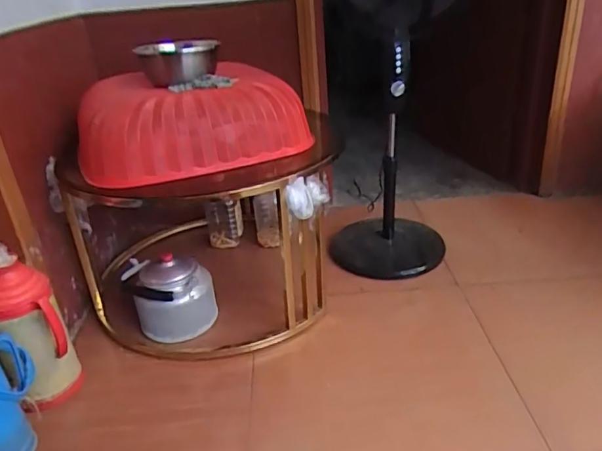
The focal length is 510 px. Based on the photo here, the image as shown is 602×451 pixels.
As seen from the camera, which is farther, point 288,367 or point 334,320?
point 334,320

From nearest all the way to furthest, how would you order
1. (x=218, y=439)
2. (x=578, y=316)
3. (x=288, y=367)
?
(x=218, y=439), (x=288, y=367), (x=578, y=316)

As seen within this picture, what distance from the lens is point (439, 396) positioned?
1079mm

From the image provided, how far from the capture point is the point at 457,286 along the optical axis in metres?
1.469

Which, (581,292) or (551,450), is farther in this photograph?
(581,292)

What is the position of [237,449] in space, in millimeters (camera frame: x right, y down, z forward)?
(-127, 450, 1022)

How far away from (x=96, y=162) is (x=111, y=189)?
6.0 centimetres

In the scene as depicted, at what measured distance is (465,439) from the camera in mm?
1002

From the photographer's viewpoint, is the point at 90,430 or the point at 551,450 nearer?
the point at 551,450

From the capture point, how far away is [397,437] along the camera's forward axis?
1015 mm

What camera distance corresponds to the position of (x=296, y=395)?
1.126m

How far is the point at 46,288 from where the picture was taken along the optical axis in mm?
1034

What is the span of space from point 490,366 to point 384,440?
0.309 meters

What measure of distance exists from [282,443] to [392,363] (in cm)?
31.6

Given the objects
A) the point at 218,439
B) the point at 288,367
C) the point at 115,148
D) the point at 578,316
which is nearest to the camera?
the point at 115,148

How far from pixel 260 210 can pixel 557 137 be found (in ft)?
4.052

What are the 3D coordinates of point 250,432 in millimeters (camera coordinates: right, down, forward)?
(-105, 428, 1052)

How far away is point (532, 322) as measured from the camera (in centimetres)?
129.9

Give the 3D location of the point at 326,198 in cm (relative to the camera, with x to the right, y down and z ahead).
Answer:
(6.0, -6.4, 120.1)

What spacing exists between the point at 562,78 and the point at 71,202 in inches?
66.86

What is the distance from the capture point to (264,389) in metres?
1.147

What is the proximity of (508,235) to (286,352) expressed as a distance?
82.3 centimetres

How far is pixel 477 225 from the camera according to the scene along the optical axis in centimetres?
169.6
